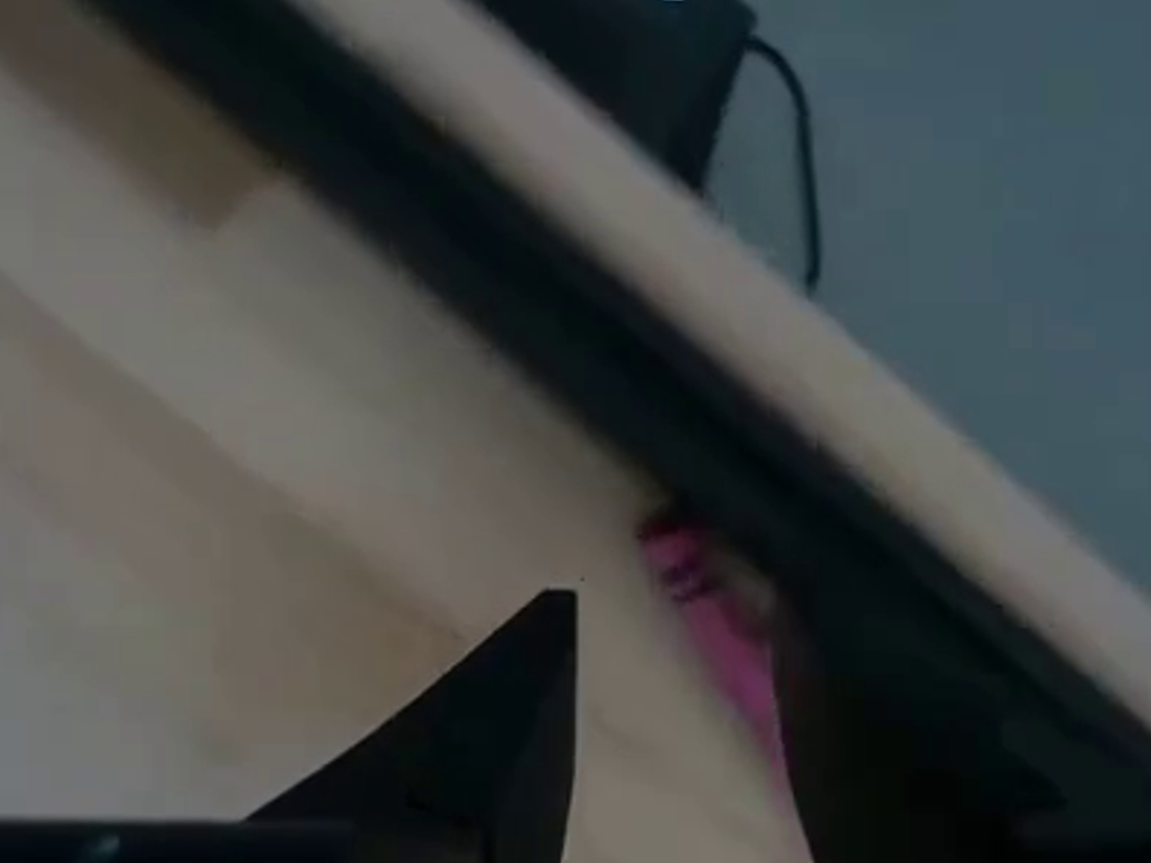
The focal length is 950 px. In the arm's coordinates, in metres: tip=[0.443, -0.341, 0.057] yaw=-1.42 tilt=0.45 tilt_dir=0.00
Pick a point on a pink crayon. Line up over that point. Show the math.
Pink crayon: at (728, 629)
Going straight down, the gripper lands at: (635, 592)
Offset right in the image: about 0.015 m
Offset up in the image: about -0.005 m
Image right, in the arm's axes = (cos(yaw), sin(yaw)) = (cos(-1.42), sin(-1.42)) = (0.150, -0.989)
Image up, in the arm's axes = (-sin(yaw), cos(yaw)) = (0.989, 0.150)
Move = offset right * image right + offset up * image up = 0.015 * (0.150, -0.989) + (-0.005) * (0.989, 0.150) = (-0.003, -0.016) m
Target = tip + move = (0.443, -0.341) + (-0.003, -0.016) = (0.440, -0.357) m
Distance to move = sqrt((-0.003)^2 + (-0.016)^2) = 0.016 m
Lined up before the move (within 0.02 m)? 0.016 < 0.02, so yes
